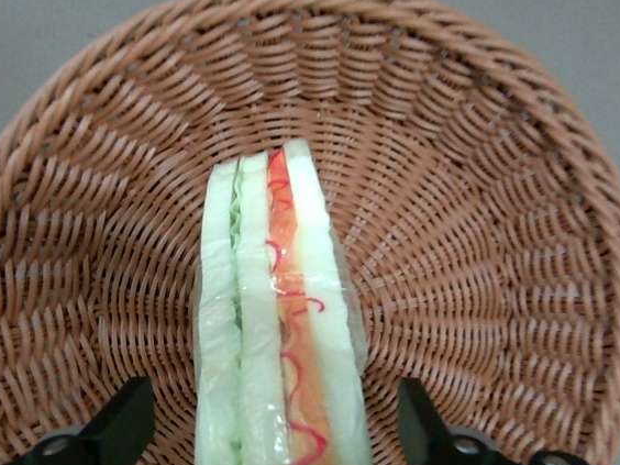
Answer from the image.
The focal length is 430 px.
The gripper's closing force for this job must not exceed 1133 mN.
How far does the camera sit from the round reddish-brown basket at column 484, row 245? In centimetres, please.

About 22.1 cm.

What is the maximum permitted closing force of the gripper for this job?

1133 mN

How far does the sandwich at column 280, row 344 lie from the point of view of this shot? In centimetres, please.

About 12.7 cm.

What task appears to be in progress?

Picking or placing a wrapped sandwich

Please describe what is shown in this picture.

A sandwich in clear wrapping is seen from above against the inside of a round brown woven basket, with two black gripper fingers at the lower edge of the view.

